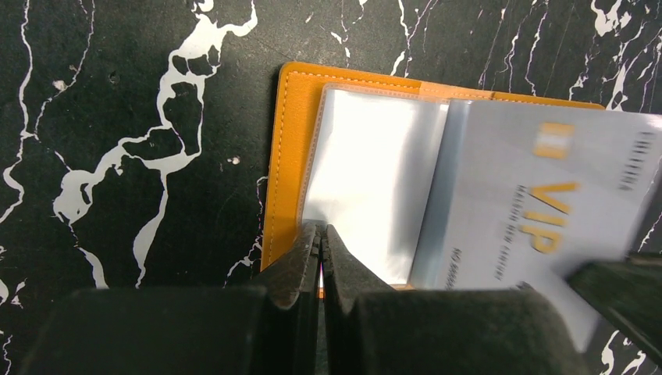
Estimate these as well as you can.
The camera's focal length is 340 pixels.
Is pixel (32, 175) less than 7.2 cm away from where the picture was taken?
Nope
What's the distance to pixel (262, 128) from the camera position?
It's roughly 13.3 cm from the lens.
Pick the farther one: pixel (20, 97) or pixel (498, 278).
It would be pixel (498, 278).
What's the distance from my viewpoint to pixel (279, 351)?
Depth: 5.1 cm.
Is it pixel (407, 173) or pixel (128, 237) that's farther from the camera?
Farther: pixel (407, 173)
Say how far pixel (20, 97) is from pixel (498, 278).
Estimated: 17.7 cm.
